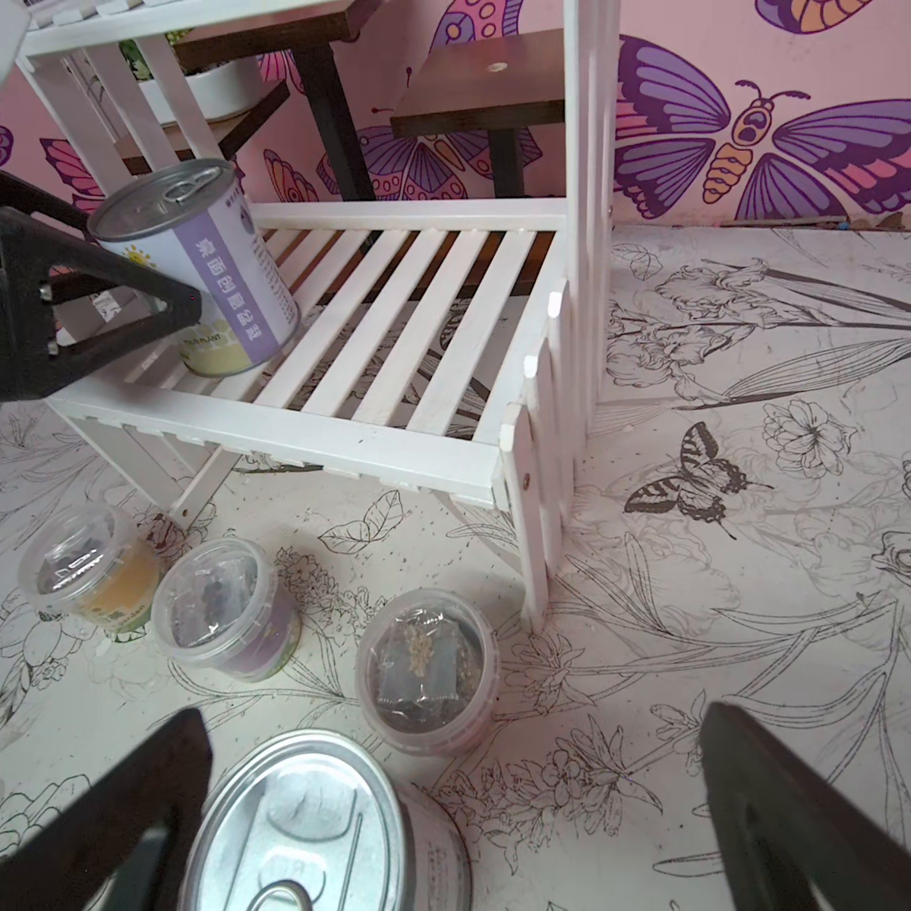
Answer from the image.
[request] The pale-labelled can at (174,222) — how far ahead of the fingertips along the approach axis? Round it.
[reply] 19 cm
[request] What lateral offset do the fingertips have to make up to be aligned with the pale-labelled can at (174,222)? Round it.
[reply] 13 cm left
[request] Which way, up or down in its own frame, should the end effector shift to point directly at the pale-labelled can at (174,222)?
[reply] up
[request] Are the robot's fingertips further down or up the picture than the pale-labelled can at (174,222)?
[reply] down
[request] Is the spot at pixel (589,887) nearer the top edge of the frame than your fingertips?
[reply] no
